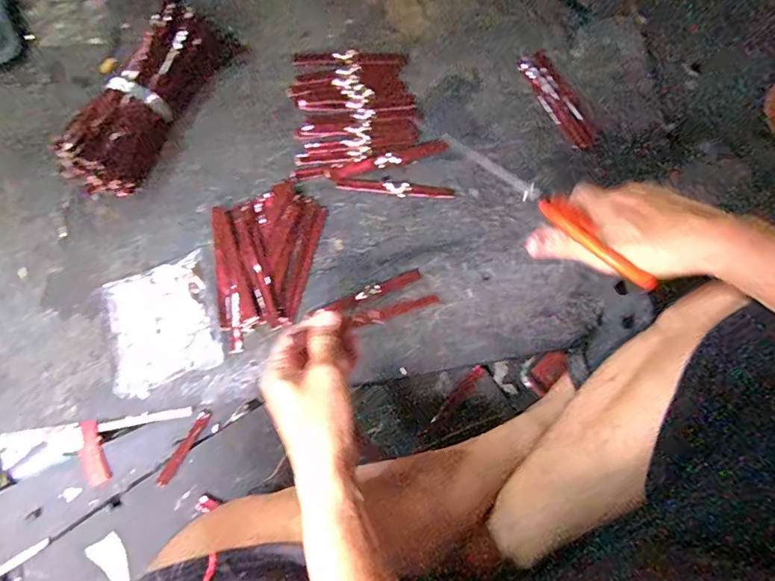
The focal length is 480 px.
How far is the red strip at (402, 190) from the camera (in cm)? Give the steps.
Opposite edges: (334, 182), (456, 194)
Physical size ≈ 14.9 cm
Size in pixels = √((456 - 334)² + (194 - 182)²) = 123 px
Depth = focal length × physical size / size in pixels = 480 × 14.9 / 123 = 58.1 cm
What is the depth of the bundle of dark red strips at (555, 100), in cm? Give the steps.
Opposite edges: (527, 56), (592, 146)
Physical size ≈ 13.9 cm
Size in pixels = √((592 - 527)² + (146 - 56)²) = 111 px
Depth = focal length × physical size / size in pixels = 480 × 13.9 / 111 = 60.1 cm
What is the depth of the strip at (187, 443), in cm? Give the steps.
Opposite edges: (209, 410), (159, 486)
Physical size ≈ 9.9 cm
Size in pixels = √((209 - 159)² + (486 - 410)²) = 91 px
Depth = focal length × physical size / size in pixels = 480 × 9.9 / 91 = 52.2 cm
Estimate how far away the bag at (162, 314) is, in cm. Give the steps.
Opposite edges: (121, 278), (148, 396)
Physical size ≈ 13.8 cm
Size in pixels = √((148 - 121)² + (396 - 278)²) = 121 px
Depth = focal length × physical size / size in pixels = 480 × 13.8 / 121 = 54.7 cm
